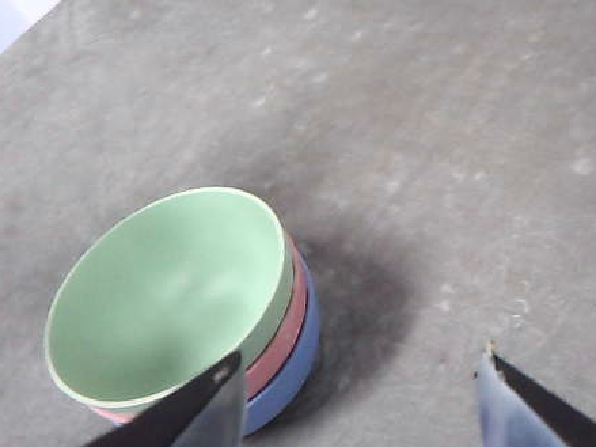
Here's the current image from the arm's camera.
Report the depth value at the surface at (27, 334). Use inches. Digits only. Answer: 20.4
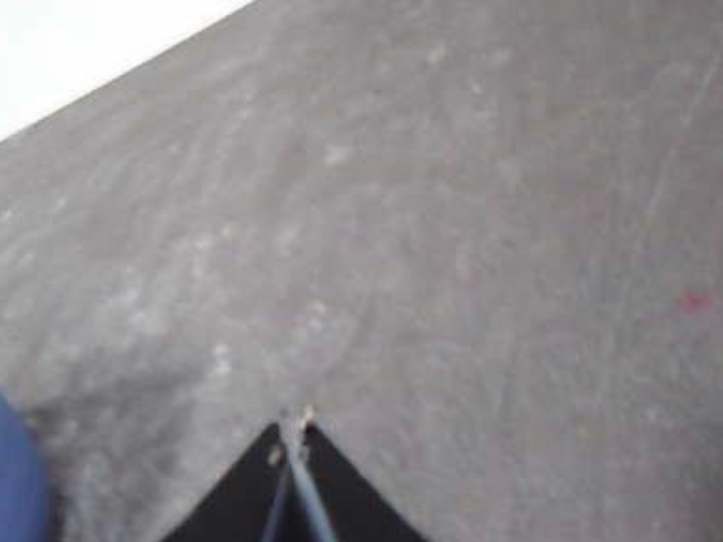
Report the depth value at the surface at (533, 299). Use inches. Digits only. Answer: 12.3
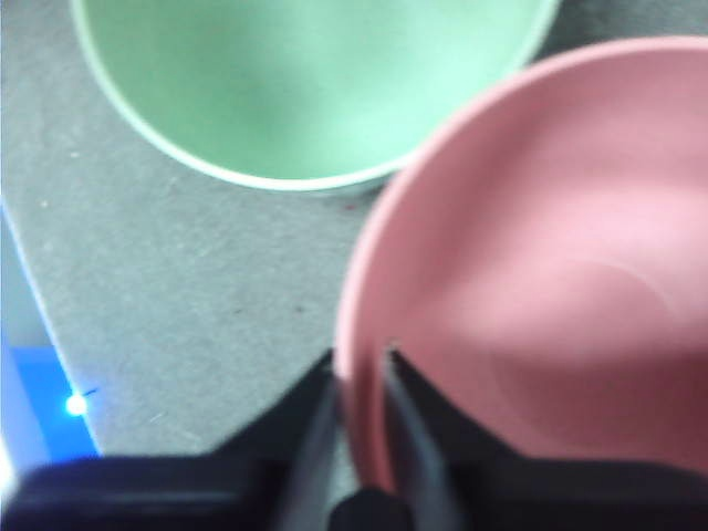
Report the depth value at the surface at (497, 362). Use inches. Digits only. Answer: 6.6
